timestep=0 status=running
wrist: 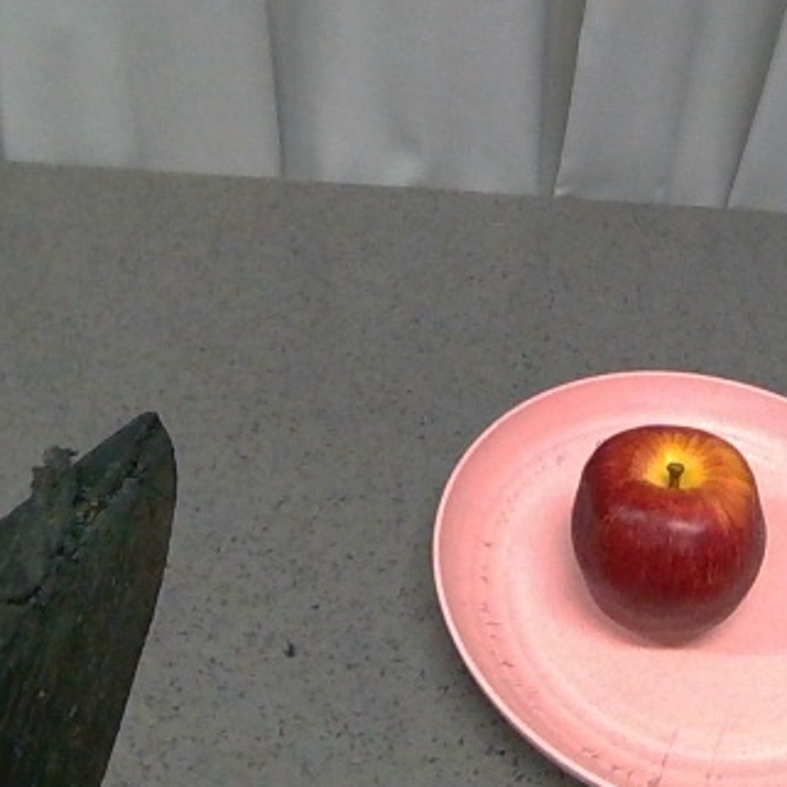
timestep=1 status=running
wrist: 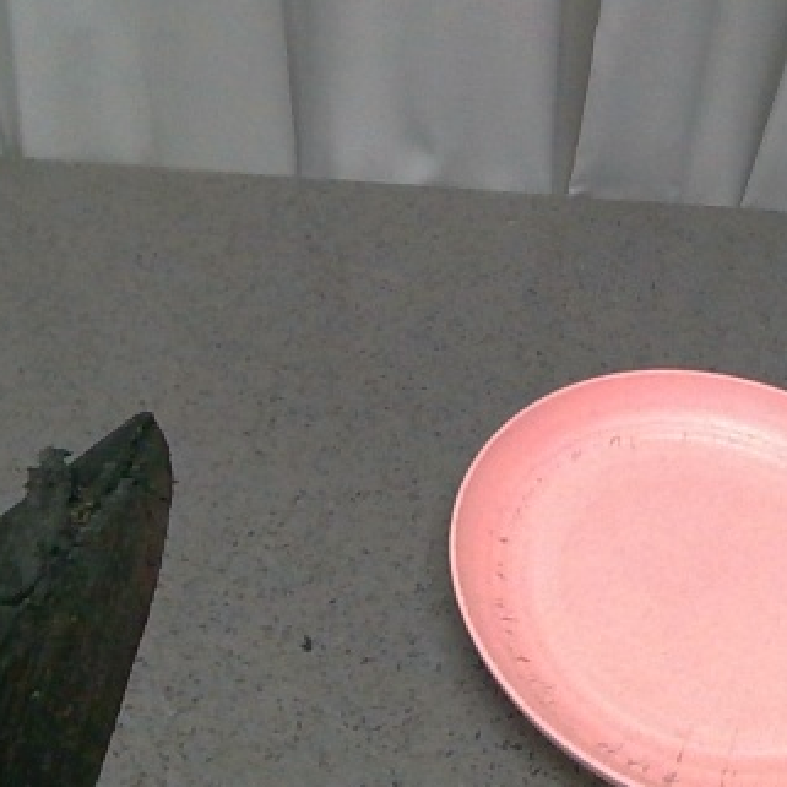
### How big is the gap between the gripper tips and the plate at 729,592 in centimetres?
35.4

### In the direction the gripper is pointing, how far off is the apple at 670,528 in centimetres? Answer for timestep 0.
18.4

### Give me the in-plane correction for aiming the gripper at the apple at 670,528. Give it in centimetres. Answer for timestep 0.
5.9 to the right, 19.6 down

